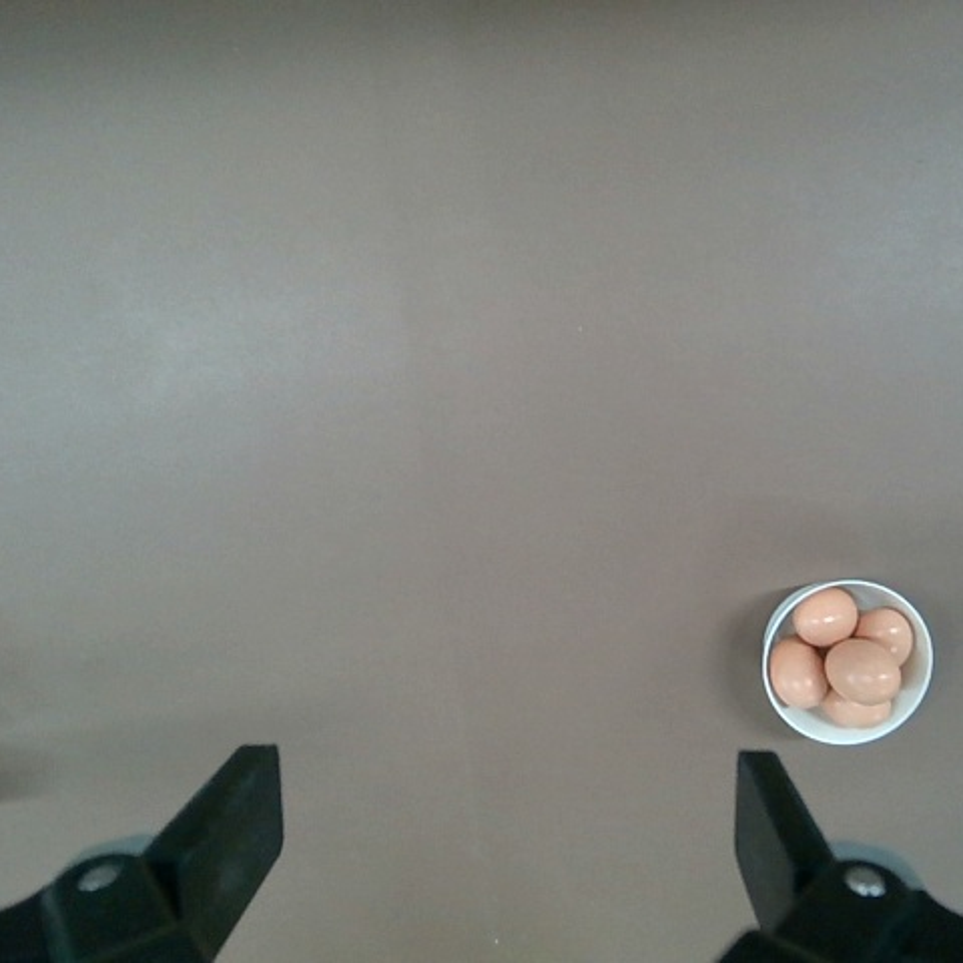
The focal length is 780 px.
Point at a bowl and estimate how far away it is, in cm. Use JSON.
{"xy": [813, 723], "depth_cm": 54.5}
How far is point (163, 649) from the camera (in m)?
0.590
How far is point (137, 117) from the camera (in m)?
0.546
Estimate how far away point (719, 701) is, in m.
0.589
